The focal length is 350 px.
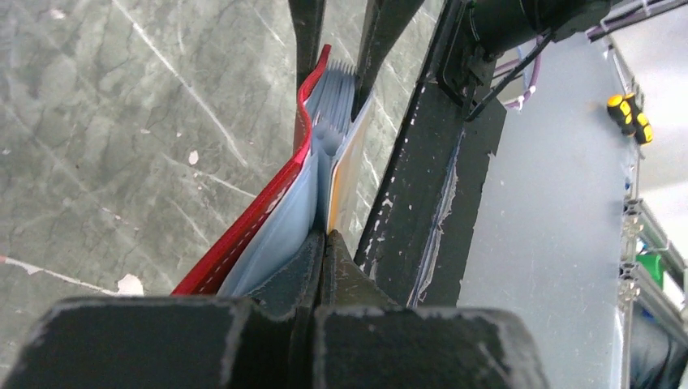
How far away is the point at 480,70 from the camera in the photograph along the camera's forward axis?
1.205ft

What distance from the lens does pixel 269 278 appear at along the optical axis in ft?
0.310

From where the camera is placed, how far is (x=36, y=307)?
6.36 inches

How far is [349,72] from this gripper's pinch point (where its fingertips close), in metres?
0.071

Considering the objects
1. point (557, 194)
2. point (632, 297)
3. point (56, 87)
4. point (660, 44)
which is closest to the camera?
point (56, 87)

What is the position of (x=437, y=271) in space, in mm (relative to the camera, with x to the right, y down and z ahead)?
(85, 67, 313)

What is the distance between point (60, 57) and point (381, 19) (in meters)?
0.165

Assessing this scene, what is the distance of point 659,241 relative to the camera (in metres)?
0.661

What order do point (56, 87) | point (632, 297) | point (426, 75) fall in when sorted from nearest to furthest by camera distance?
1. point (56, 87)
2. point (426, 75)
3. point (632, 297)

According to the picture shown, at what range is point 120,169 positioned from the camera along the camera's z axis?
18.6 cm

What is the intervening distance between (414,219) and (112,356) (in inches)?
11.41

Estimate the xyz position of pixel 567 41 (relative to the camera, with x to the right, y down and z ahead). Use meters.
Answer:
(0.351, -0.242, 0.541)

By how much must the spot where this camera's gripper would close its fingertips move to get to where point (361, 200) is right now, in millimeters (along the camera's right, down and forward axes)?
(21, -14, 128)

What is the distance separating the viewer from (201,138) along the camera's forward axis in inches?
8.32

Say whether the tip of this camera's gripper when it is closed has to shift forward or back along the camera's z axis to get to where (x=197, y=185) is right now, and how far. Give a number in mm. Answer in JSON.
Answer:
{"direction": "forward", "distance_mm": 58}

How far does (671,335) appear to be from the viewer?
2.427 feet

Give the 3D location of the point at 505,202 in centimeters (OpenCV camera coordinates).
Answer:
(18.2, 0.6, 39.0)

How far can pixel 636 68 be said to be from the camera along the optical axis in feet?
2.492

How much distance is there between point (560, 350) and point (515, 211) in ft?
0.631

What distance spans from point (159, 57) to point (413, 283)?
0.248 meters

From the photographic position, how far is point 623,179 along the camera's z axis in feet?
2.050

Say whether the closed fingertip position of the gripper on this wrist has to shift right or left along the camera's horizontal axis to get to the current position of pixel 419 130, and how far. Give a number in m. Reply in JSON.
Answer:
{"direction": "right", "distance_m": 0.076}

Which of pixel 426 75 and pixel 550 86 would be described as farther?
pixel 550 86

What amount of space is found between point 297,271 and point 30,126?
16.3 centimetres

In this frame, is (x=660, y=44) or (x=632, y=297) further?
(x=660, y=44)

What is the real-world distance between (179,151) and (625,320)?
705mm

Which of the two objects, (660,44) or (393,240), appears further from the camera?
(660,44)
